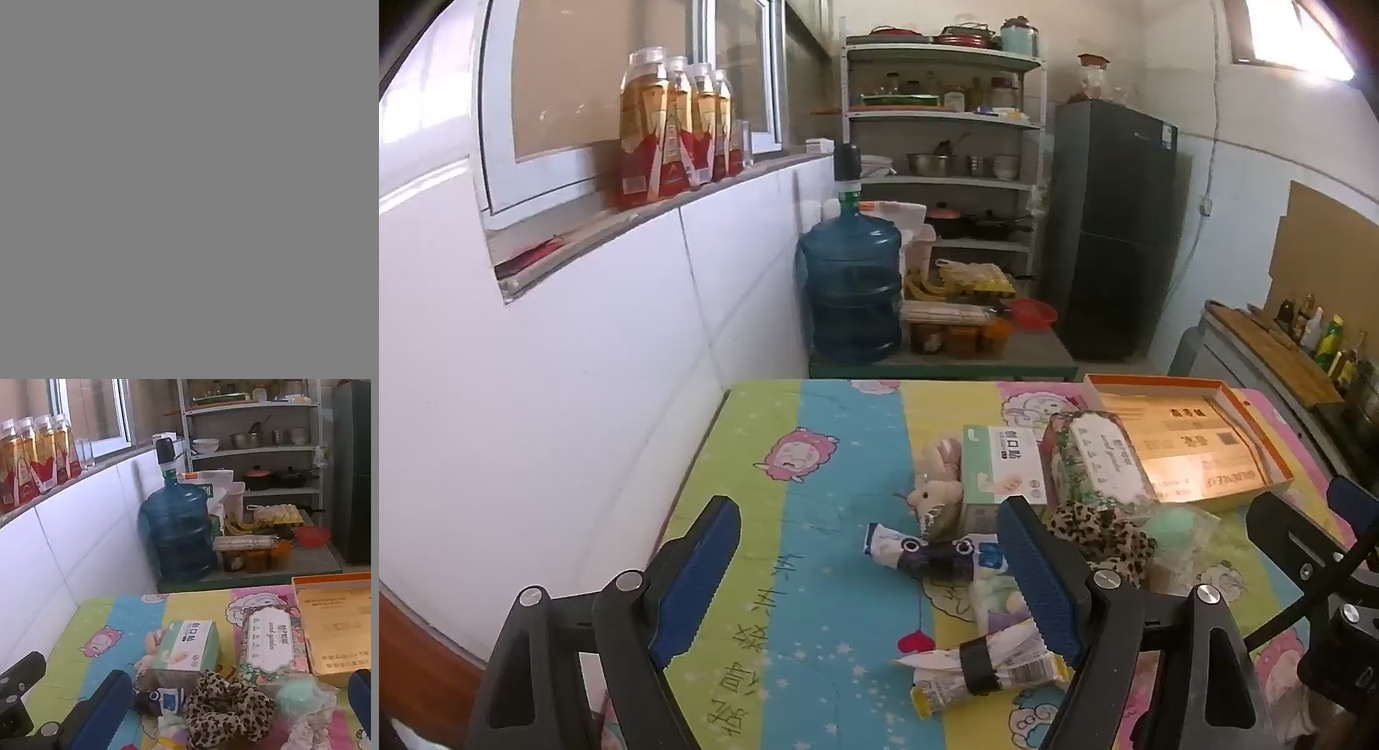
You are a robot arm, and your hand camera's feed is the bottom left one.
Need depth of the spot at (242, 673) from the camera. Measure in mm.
284
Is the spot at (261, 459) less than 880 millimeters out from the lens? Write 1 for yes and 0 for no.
0
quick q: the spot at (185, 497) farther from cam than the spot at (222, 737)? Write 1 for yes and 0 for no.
1
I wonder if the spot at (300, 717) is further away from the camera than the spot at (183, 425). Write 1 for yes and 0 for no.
0
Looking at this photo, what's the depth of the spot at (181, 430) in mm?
1986
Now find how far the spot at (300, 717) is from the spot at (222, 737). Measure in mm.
76
